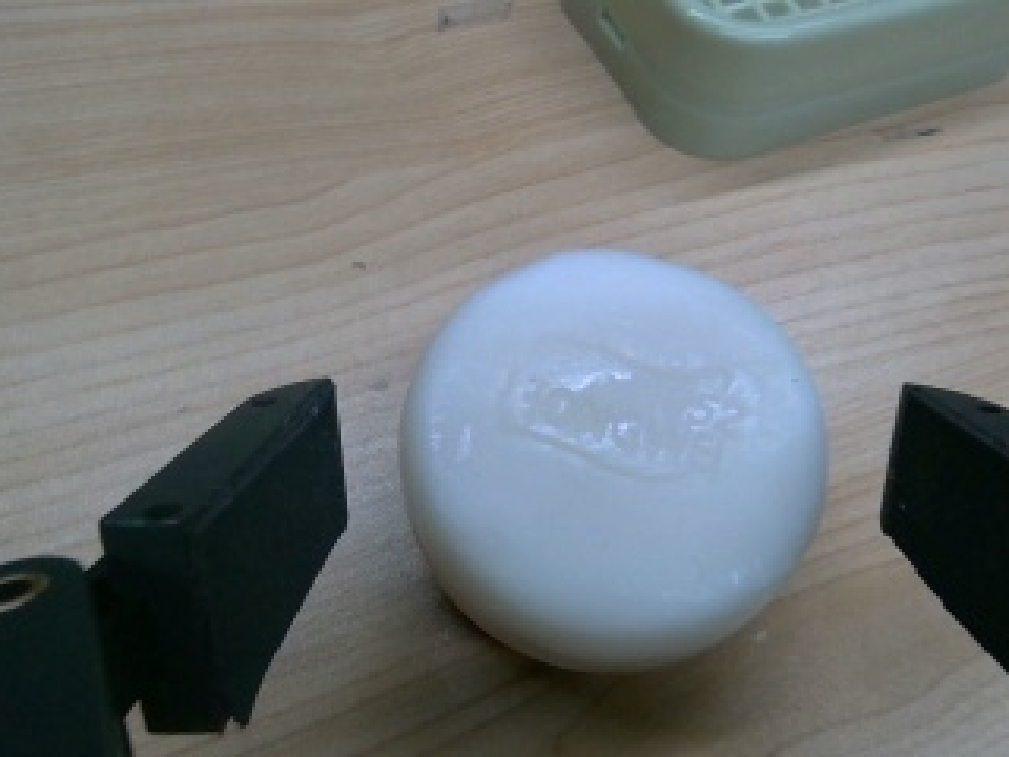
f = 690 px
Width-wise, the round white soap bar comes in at 60 mm.
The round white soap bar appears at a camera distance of 92 mm.
